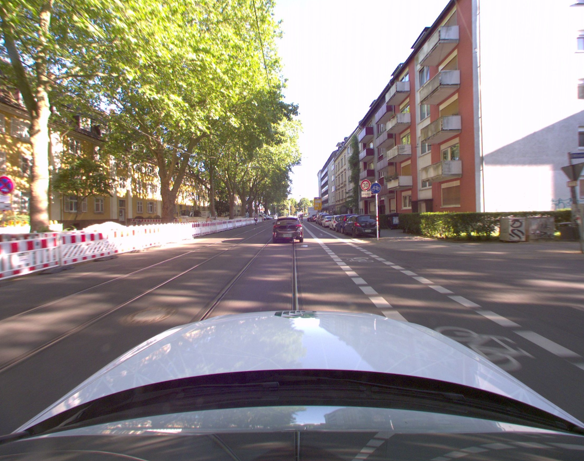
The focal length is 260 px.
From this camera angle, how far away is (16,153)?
800 inches

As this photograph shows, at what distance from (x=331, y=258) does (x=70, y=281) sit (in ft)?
23.2

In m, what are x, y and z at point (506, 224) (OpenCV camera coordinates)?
(9.63, -0.30, 11.52)

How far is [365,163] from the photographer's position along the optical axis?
37103 millimetres

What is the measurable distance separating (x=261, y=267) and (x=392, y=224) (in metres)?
16.6

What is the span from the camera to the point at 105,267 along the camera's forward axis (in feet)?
26.2

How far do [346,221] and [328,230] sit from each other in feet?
20.5

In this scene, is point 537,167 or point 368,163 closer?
point 537,167

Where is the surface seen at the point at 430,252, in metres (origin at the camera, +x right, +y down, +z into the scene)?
(5.11, 0.78, 9.55)

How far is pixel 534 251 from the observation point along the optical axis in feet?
30.3

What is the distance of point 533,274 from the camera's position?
6.17m

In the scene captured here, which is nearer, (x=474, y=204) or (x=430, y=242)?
(x=430, y=242)

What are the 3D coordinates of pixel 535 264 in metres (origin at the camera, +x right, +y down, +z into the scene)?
(6.88, 0.93, 7.31)

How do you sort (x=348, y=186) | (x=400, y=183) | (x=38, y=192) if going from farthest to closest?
(x=348, y=186) → (x=400, y=183) → (x=38, y=192)

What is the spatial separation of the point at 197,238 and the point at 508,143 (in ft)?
67.3

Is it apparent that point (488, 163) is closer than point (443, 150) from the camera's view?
Yes

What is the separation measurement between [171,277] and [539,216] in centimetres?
1513

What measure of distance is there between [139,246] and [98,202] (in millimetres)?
22591

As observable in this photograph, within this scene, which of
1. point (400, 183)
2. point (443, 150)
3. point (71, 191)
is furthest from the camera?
point (71, 191)

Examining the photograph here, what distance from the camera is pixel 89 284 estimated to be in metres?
5.98

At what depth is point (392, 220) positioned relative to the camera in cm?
2161

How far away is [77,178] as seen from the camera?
2258 centimetres

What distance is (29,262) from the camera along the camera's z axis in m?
7.00
